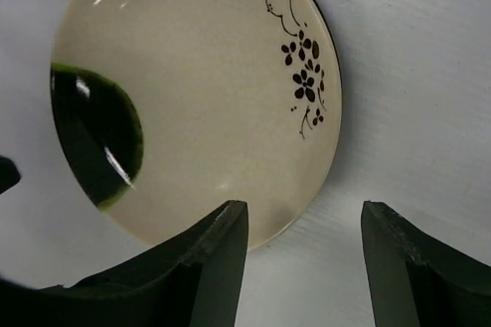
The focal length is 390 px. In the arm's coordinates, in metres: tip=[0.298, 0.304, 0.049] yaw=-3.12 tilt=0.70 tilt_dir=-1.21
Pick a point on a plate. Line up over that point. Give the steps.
Plate: at (188, 68)
Where the gripper would land: (323, 188)
Gap right in the picture ~ -0.071 m
Gap up in the picture ~ 0.054 m
Picture right, in the arm's axes = (cos(yaw), sin(yaw)) = (cos(-3.12), sin(-3.12)) = (-1.000, -0.022)
Picture up, in the arm's axes = (-sin(yaw), cos(yaw)) = (0.022, -1.000)
Move = gap right * picture right + gap up * picture up = -0.071 * (-1.000, -0.022) + 0.054 * (0.022, -1.000) = (0.072, -0.052) m
Goal = tip + move = (0.298, 0.304) + (0.072, -0.052) = (0.370, 0.252) m
Distance to move = sqrt(0.072**2 + (-0.052)**2) = 0.089 m
Lined up before the move (within 0.02 m)? 0.089 >= 0.02, so no
